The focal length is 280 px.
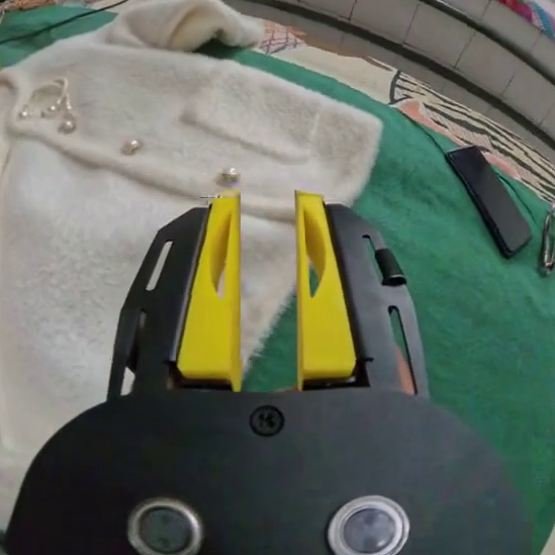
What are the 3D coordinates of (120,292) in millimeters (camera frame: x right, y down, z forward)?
(-140, 19, 235)

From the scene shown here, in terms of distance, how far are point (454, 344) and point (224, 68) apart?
49.6cm

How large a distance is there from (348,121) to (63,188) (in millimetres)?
383

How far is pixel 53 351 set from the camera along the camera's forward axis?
202mm

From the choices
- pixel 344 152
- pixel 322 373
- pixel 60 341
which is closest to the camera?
pixel 322 373

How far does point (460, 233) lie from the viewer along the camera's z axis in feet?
1.212

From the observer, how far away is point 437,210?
37.5 centimetres

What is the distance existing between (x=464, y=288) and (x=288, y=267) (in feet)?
0.794

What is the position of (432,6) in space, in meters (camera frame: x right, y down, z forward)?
(0.648, -1.025, 0.673)

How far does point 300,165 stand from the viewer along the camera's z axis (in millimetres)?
329

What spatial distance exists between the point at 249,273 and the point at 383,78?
60.0cm

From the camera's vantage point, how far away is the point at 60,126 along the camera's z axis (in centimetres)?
28.8

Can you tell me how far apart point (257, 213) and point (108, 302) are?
6.73 inches

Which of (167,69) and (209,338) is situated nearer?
(209,338)

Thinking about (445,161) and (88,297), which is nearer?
(88,297)

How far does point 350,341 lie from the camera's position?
7.3 cm

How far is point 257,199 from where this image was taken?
0.972 ft

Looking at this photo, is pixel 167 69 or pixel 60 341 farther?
pixel 167 69

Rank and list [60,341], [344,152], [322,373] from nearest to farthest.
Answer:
1. [322,373]
2. [60,341]
3. [344,152]

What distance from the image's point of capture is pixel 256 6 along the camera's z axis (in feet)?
3.057

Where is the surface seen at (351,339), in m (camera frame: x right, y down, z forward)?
(0.019, 0.016, 0.073)

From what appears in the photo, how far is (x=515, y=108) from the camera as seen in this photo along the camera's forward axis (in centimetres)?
86.1

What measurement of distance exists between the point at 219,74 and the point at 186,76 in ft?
0.175
